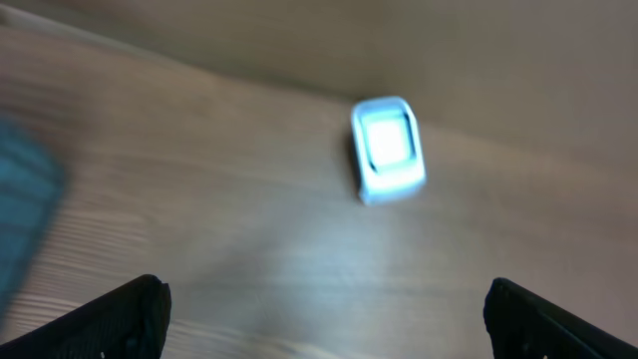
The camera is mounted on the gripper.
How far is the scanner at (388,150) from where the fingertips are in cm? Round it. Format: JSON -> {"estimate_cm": 37}
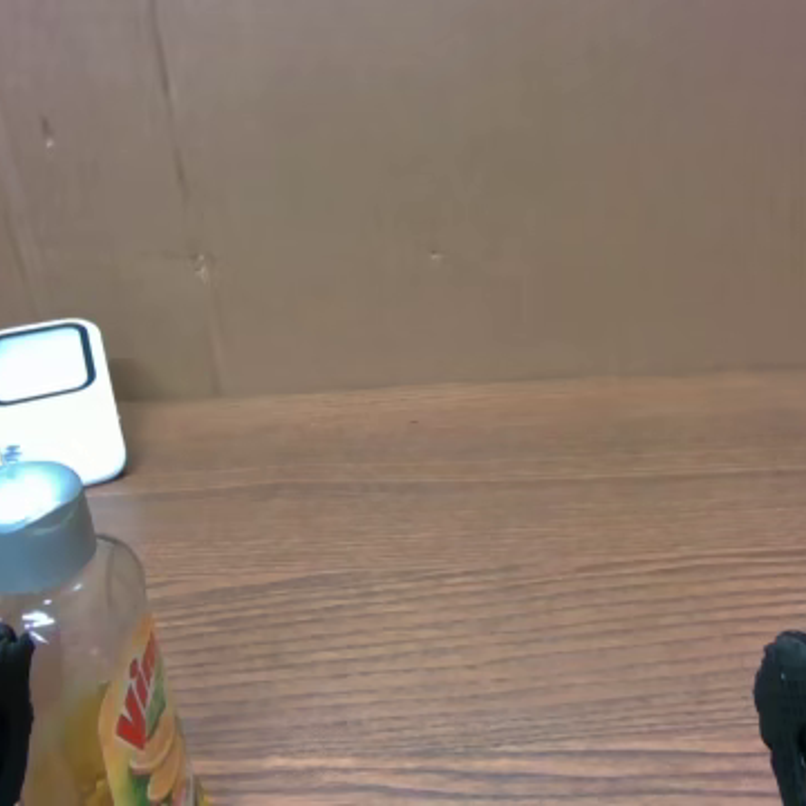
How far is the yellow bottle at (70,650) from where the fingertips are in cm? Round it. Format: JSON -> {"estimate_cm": 13}
